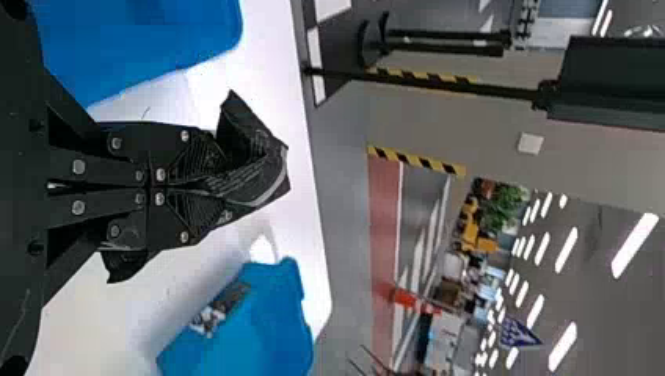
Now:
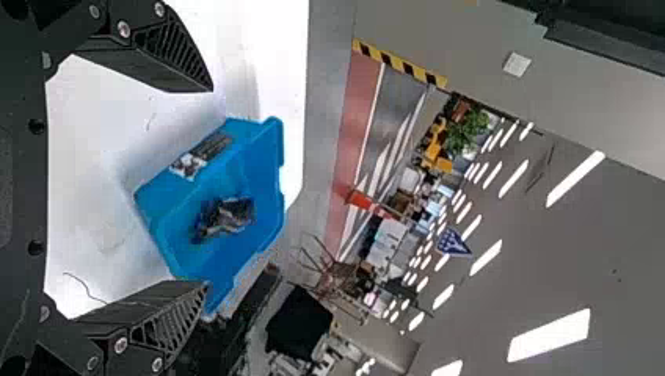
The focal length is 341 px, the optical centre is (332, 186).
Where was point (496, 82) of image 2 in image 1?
[514, 162]
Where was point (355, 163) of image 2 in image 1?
[391, 259]
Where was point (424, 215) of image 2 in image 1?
[478, 302]
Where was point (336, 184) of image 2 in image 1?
[375, 284]
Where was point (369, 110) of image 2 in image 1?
[396, 202]
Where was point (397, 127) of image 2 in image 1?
[428, 215]
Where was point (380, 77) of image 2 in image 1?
[401, 172]
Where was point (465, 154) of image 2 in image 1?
[506, 230]
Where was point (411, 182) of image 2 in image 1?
[455, 269]
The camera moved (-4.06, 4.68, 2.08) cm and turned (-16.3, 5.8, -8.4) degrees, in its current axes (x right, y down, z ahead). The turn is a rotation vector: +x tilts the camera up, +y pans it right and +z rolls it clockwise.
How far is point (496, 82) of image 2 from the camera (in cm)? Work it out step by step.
Match in image 1: (514, 162)
Lens distortion: small
Corrected for the turn = (514, 162) rotated by (16.3, -5.8, 8.4) degrees = (488, 89)
Shift in x = 488 - 496 = -8 px, too small to triangulate
Depth by eye ~ 227.9 cm
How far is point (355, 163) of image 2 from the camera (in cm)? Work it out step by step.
Match in image 1: (391, 259)
Lens distortion: small
Corrected for the turn = (391, 259) rotated by (16.3, -5.8, 8.4) degrees = (351, 166)
Shift in x = 351 - 355 = -4 px, too small to triangulate
Depth by eye ~ 458.2 cm
